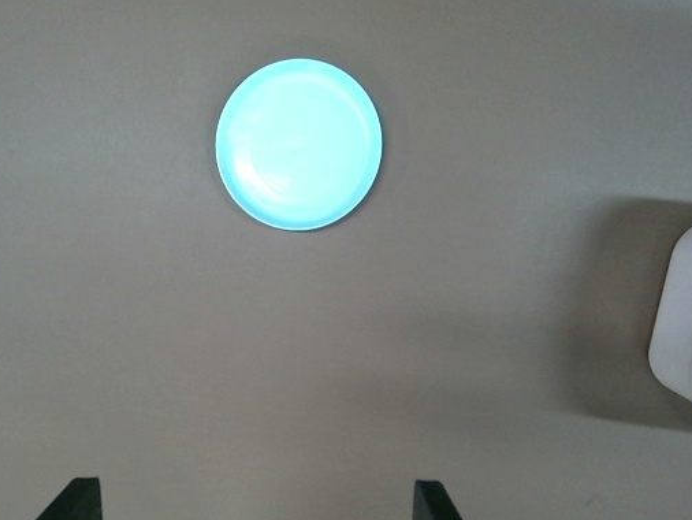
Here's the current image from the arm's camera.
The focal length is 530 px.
For the light blue plate at x=300, y=136, is its width over 400 mm?
No
